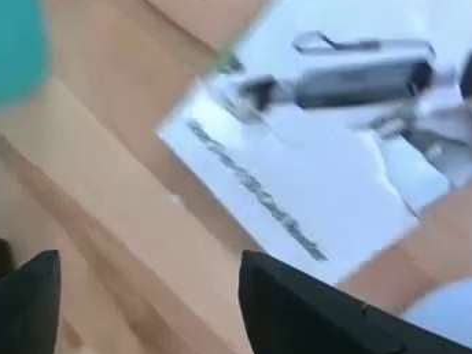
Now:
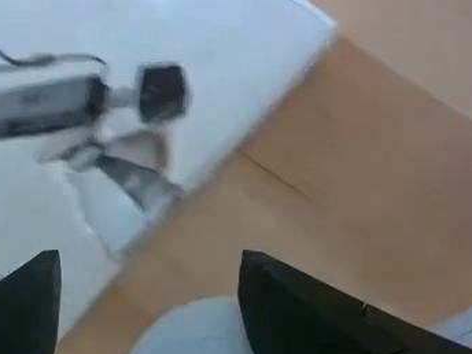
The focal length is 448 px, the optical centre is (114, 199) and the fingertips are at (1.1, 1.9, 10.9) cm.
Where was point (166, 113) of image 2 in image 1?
out of view
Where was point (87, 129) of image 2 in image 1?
[404, 103]
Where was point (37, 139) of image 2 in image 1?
[352, 110]
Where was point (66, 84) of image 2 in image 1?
[390, 64]
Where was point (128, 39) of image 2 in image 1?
[458, 28]
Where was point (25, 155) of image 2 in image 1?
[337, 123]
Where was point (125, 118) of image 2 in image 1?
[445, 95]
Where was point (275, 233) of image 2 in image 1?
out of view
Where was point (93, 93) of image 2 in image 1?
[417, 73]
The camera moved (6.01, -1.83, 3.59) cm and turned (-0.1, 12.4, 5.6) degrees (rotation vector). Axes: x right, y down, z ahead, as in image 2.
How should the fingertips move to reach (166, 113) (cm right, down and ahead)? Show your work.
In image 1: out of view, so can't triangulate
Depth by eye ~ 10.5 cm
Right of the camera = (x - centre x) * depth / focal length = (166 - 114) * 10.5 / 448 = 1.2 cm
Down from the camera = (y - centre y) * depth / focal length = (113 - 199) * 10.5 / 448 = -2.0 cm
Offset = (right, down, depth) - fingertips = (1.2, -2.0, 10.5) - (1.1, 1.9, 10.9) = (0.1, -3.9, -0.4) cm
Is that point where the fingertips would close? no
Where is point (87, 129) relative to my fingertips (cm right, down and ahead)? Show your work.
In image 1: (404, 103)
Lens distortion: small
Corrected for the turn = (404, 103) rotated by (0.1, -12.4, -5.6) degrees = (273, 91)
Shift in x = 273 - 87 = 186 px
Pixels from centre = 273 - 114 = 159 px
Depth = (focal length * move right - pixels from centre * move ahead) / shift = (448 * 6.01 - 159 * 3.59) / 186 = (2692.48 - 570.81) / 186 = 2121.67 / 186 = 11.4 cm
Right of the camera = (x - centre x) * depth / focal length = (87 - 114) * 11.4 / 448 = -0.7 cm
Down from the camera = (y - centre y) * depth / focal length = (129 - 199) * 11.4 / 448 = -1.8 cm
Offset = (right, down, depth) - fingertips = (-0.7, -1.8, 11.4) - (1.1, 1.9, 10.9) = (-1.8, -3.7, 0.5) cm
Is that point where the fingertips would close? no
